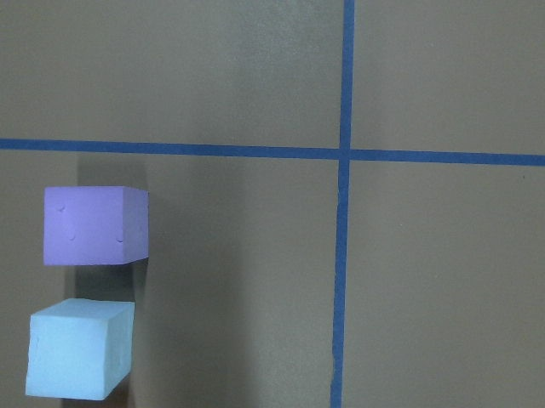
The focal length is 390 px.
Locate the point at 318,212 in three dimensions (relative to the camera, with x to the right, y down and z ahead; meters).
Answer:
(0.041, 0.009, 0.358)

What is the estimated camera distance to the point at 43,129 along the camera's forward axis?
361 millimetres

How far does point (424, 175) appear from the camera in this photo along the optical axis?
0.359 m

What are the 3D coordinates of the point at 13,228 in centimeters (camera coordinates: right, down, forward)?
(-23.7, 2.4, 35.8)

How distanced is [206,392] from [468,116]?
1.136 feet

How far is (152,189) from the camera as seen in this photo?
35.9cm

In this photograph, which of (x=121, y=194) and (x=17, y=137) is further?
(x=17, y=137)

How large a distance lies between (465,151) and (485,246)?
0.289 ft

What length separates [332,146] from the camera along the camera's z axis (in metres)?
0.360

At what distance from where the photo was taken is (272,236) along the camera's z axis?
1.171 feet

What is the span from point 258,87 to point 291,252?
0.155 meters

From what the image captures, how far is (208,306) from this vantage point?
1.163 ft

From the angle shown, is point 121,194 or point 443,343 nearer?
point 121,194

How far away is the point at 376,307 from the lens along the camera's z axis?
354mm

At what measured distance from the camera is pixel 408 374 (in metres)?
0.352

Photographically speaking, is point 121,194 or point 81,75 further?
point 81,75

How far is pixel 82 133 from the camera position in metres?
0.361

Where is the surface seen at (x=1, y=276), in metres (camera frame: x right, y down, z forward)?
(-0.247, 0.068, 0.356)

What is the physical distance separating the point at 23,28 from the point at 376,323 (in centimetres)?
42.6

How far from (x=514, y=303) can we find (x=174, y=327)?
30.8cm

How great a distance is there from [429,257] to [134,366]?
0.284m
